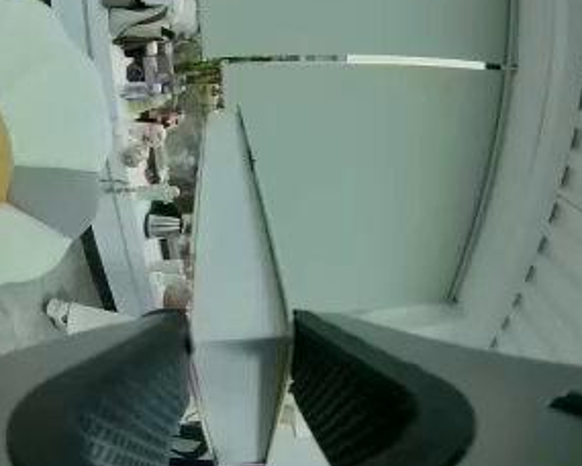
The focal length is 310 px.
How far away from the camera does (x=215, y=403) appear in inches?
4.59

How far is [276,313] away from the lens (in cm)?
10.6

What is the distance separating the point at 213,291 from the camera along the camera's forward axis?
0.108 m

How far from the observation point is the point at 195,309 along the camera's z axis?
0.103 m

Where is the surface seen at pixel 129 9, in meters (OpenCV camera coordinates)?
(-0.326, -0.453, 0.468)

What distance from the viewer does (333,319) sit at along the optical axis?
0.099m

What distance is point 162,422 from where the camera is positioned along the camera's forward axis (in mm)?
90

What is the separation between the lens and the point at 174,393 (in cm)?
9.7

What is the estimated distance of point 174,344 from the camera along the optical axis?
91 mm

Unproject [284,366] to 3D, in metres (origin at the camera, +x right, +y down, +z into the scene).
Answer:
(-0.001, 0.047, 0.108)

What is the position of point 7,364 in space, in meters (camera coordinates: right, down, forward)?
(-0.062, 0.034, 0.052)

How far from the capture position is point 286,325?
0.105m
